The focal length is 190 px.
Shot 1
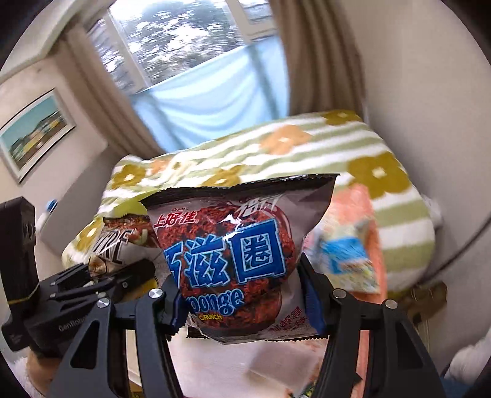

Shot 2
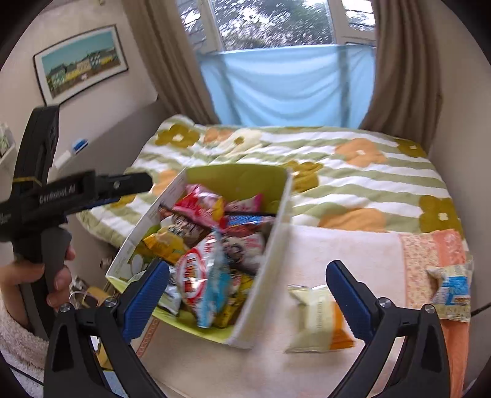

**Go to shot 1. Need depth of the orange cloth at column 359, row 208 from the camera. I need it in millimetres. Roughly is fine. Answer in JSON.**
{"value_mm": 319}

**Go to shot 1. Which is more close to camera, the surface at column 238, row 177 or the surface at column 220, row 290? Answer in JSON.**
{"value": "surface at column 220, row 290"}

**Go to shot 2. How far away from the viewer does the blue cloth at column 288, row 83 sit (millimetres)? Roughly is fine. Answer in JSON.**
{"value_mm": 1143}

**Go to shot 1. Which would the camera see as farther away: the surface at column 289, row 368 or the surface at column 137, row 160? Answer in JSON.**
{"value": "surface at column 137, row 160"}

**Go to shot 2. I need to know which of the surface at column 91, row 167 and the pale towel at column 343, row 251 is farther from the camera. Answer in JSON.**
{"value": "surface at column 91, row 167"}

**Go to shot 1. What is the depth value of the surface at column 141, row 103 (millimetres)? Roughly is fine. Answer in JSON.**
{"value_mm": 1289}

